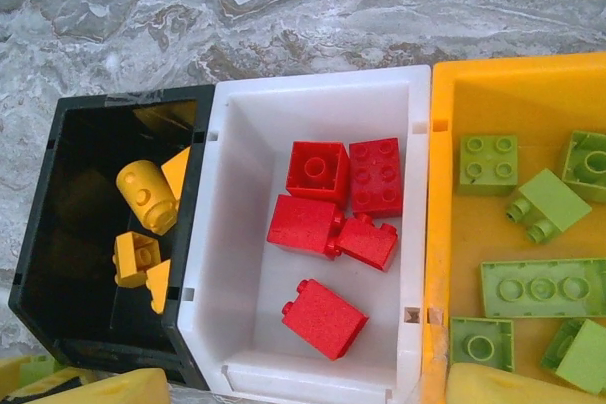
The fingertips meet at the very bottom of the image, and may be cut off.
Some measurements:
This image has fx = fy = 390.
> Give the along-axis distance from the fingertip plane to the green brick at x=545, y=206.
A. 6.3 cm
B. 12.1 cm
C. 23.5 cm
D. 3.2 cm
B
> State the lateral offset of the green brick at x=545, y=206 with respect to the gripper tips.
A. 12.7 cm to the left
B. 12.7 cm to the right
B
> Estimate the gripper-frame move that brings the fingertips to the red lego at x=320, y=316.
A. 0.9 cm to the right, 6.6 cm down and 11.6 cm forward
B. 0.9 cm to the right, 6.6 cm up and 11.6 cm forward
A
